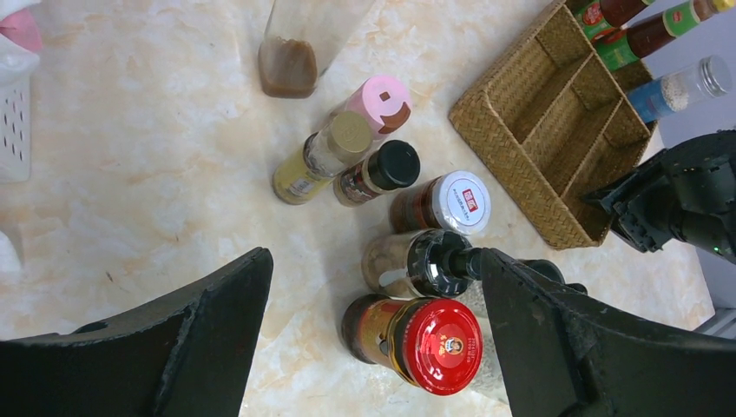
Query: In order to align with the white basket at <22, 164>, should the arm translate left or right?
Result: Left, as far as I can tell.
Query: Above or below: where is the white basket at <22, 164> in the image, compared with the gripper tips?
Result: The white basket at <22, 164> appears above the gripper tips in the image.
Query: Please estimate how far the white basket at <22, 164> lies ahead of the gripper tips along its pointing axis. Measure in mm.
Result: The white basket at <22, 164>: 115 mm.
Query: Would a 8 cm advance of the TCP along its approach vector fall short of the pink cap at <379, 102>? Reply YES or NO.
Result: YES.
